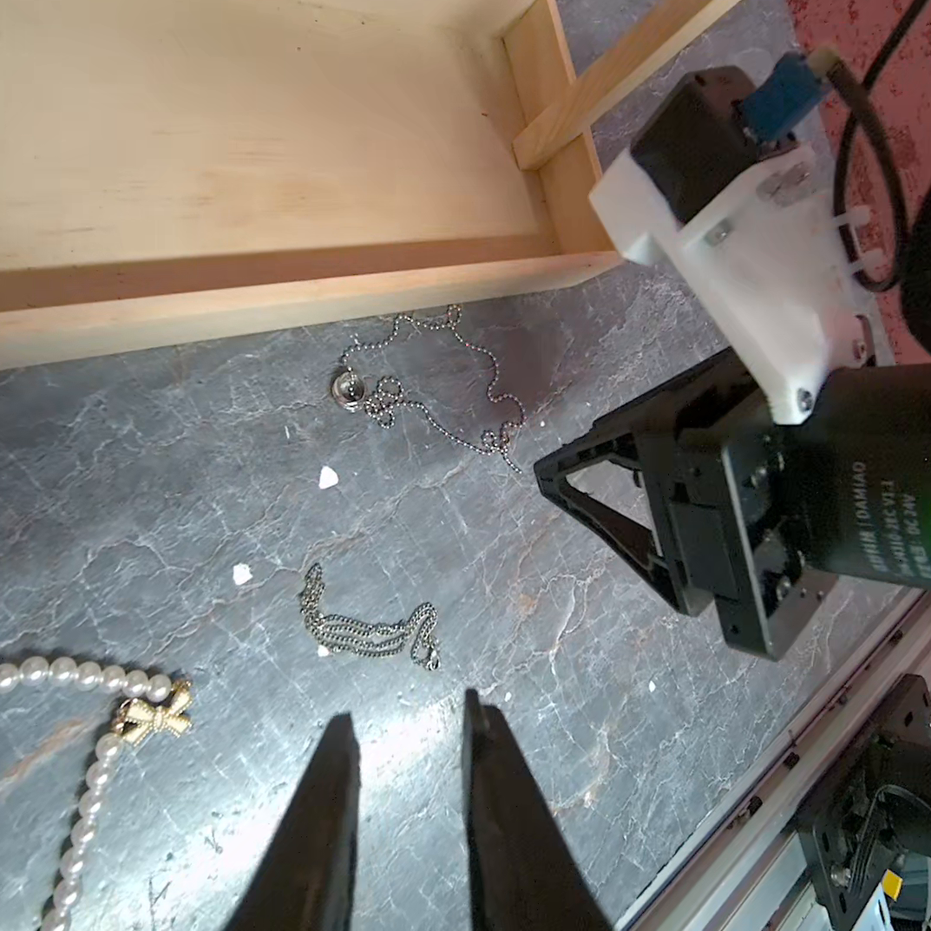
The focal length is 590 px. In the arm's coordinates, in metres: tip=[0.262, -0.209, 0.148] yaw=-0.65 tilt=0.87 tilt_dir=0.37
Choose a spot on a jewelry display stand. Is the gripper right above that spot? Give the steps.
Jewelry display stand: at (219, 115)
Spot straight below the gripper: (214, 642)
Error right in the picture ≈ -0.013 m
Error up in the picture ≈ 0.194 m
Picture right, in the arm's axes = (cos(yaw), sin(yaw)) = (cos(-0.65), sin(-0.65)) = (0.796, -0.605)
Picture up, in the arm's axes = (-sin(yaw), cos(yaw)) = (0.605, 0.796)
Move = error right · picture right + error up · picture up = -0.013 · (0.796, -0.605) + 0.194 · (0.605, 0.796) = (0.107, 0.162) m
Target = tip + move = (0.262, -0.209) + (0.107, 0.162) = (0.369, -0.047) m
Length of the move = √(0.107² + 0.162²) = 0.194 m
Lined up (within 0.02 m)? 0.194 ≥ 0.02, so no
